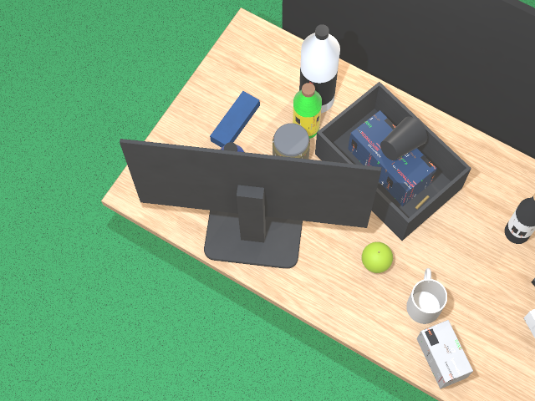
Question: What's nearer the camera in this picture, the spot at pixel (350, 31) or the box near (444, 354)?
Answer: box near (444, 354)

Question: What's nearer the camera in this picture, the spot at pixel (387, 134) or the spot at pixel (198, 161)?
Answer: spot at pixel (198, 161)

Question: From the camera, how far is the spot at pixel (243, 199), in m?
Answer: 2.01

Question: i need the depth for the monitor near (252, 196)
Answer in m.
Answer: 2.00

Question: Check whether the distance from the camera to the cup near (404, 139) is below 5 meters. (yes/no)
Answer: yes

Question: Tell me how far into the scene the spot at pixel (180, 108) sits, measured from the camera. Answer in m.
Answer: 2.39

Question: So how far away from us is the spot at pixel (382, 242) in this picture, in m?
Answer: 2.20

